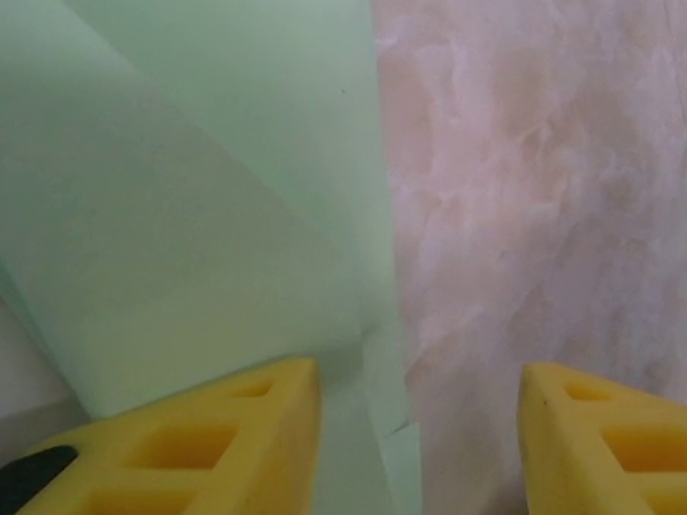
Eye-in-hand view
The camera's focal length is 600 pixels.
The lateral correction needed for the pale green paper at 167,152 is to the left.
